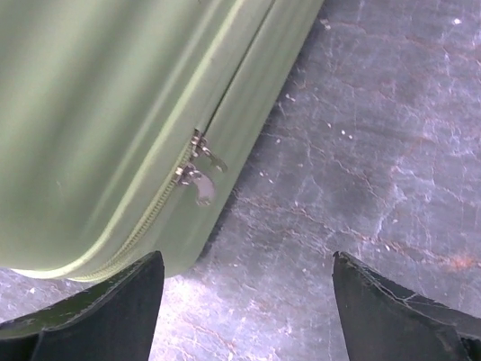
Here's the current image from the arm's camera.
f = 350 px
gap between jaw tips and the zipper at pixel x=186, y=175? I need it in millimeters. No need to be exact. -> 60 mm
